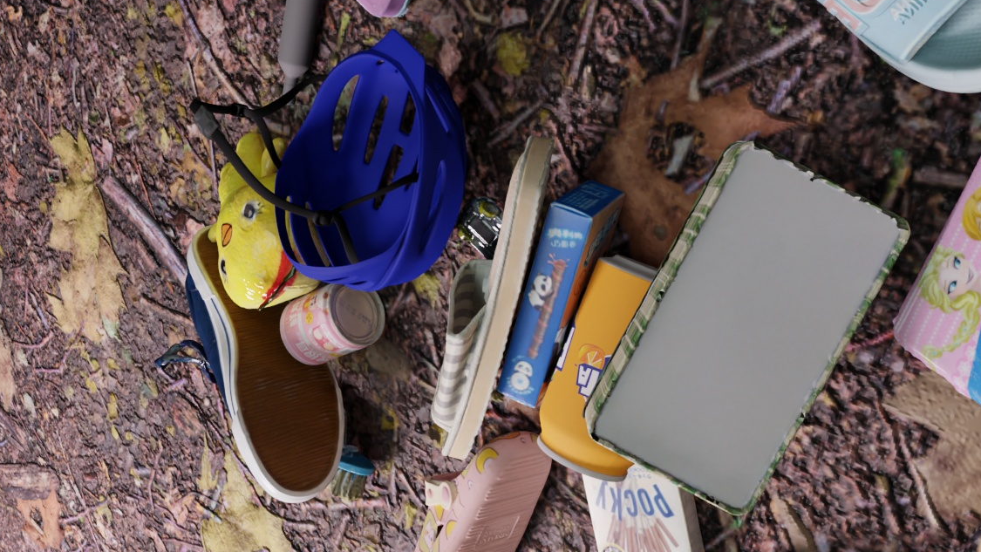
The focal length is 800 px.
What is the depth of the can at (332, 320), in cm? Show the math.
Edge pixels: (279, 324), (385, 324)
True size parallel to the image plane ≈ 9.8 cm
Size in pixels = 385 - 279 = 106 px
Distance = focal length · true size / size in pixels = 800 · 9.8 / 106 = 74.0 cm
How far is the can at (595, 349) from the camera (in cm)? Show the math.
Edge pixels: (608, 256), (581, 473)
True size parallel to the image plane ≈ 15.2 cm
Size in pixels = √((608 - 581)² + (473 - 256)²) = 219 px
Distance = focal length · true size / size in pixels = 800 · 15.2 / 219 = 55.5 cm
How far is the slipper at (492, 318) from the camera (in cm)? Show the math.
Edge pixels: (531, 136), (441, 453)
True size parallel to the image plane ≈ 24.5 cm
Size in pixels = √((531 - 441)² + (453 - 136)²) = 330 px
Distance = focal length · true size / size in pixels = 800 · 24.5 / 330 = 59.4 cm
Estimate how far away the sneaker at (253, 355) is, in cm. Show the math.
Edge pixels: (205, 227), (303, 501)
True size parallel to the image plane ≈ 28.7 cm
Size in pixels = √((303 - 205)² + (501 - 227)²) = 291 px
Distance = focal length · true size / size in pixels = 800 · 28.7 / 291 = 78.9 cm
